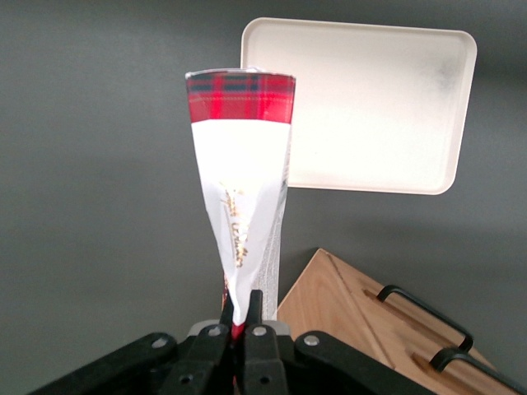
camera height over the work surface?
approx. 55.4 centimeters
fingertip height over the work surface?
approx. 40.5 centimeters
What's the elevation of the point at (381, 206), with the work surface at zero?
approx. 0.0 centimeters
